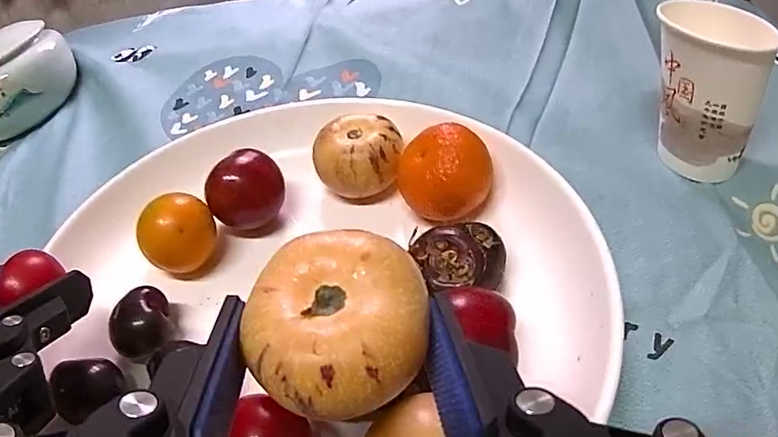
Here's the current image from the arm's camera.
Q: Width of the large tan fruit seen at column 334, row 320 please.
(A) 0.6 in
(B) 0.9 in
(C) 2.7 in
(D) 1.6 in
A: D
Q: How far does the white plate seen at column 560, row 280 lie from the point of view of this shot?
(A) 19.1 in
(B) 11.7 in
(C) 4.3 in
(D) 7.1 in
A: D
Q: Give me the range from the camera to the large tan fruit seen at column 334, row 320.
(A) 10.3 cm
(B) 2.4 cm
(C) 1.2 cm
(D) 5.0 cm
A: A
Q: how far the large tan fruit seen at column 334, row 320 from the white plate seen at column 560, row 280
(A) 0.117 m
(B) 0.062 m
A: A
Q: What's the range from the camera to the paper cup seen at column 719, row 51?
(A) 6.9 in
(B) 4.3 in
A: A
